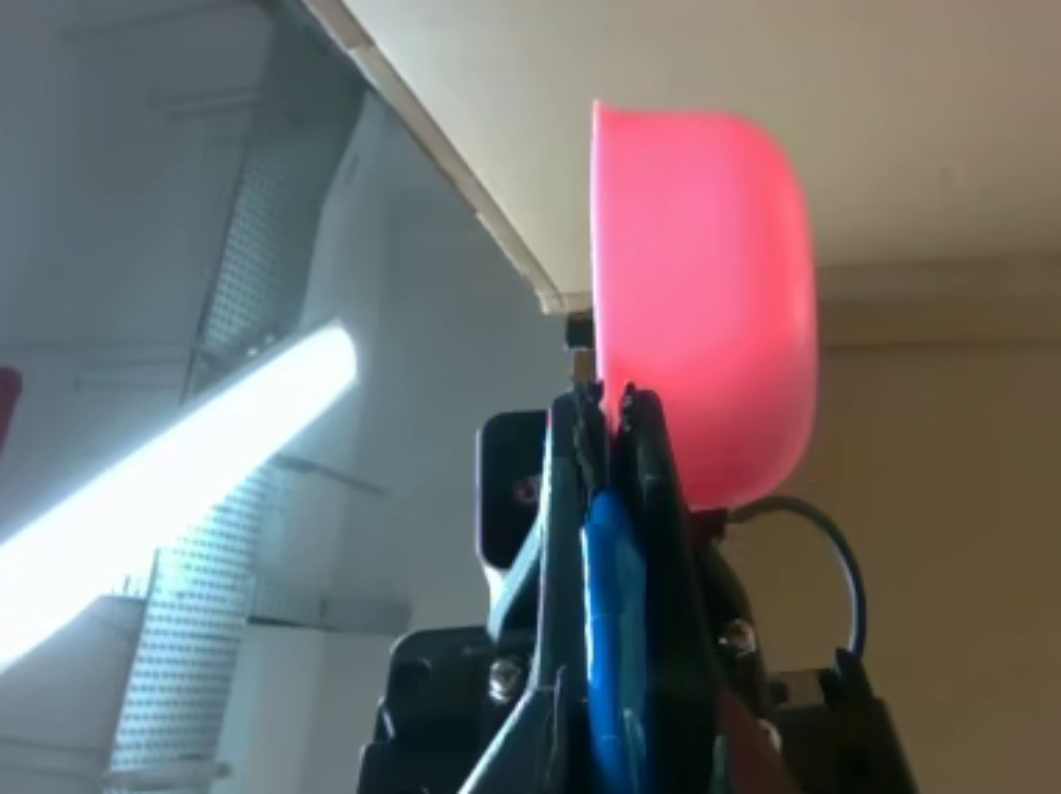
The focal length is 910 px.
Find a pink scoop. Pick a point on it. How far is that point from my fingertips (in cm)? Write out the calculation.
Where the fingertips would meet: at (634, 731), depth ≈ 9.5 cm
Pink scoop: at (697, 215), depth ≈ 12.8 cm
Ahead = object depth − fingertip depth = 12.8 − 9.5 = 3.3 cm
Right of the fingertips ≈ 0.9 cm
Down from the fingertips ≈ -6.1 cm
Straight-line distance = √(ahead² + right² + down²) = √(3.3² + 0.9² + (-6.1)²) = 7.0 cm
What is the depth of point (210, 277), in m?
2.189
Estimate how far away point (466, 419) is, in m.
2.661
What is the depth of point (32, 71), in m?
2.330
